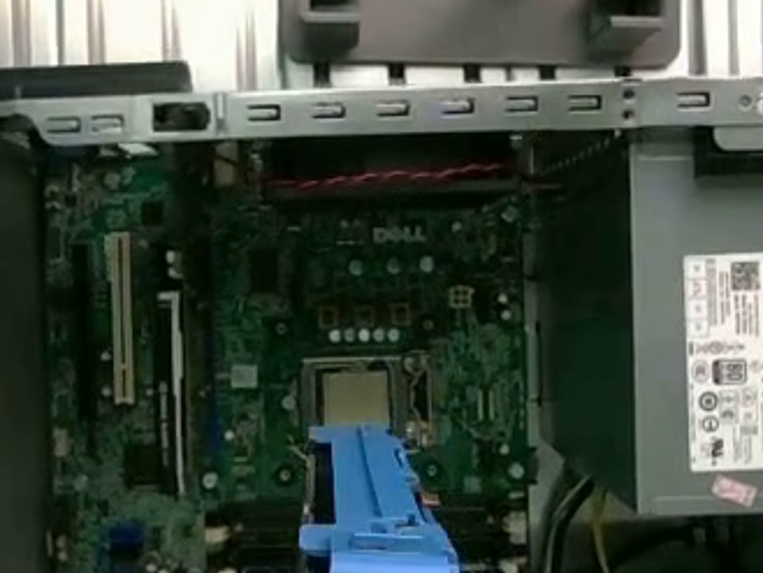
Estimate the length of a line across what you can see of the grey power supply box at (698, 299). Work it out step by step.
Actual span ≈ 13.2 cm
Endpoints: (695, 144), (703, 513)
Span in the image = √((703 − 695)² + (513 − 144)²) = 369 px
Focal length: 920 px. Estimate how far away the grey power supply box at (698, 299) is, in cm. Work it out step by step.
Distance = focal length × actual span / span in the image = 920 × 13.2 / 369 = 32.9 cm
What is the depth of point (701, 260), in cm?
32.7
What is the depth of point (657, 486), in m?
0.328
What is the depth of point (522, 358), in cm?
47.2
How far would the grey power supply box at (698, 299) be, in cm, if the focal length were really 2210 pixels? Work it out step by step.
Distance = focal length × actual span / span in the image = 2210 × 13.2 / 369 = 79.1 cm
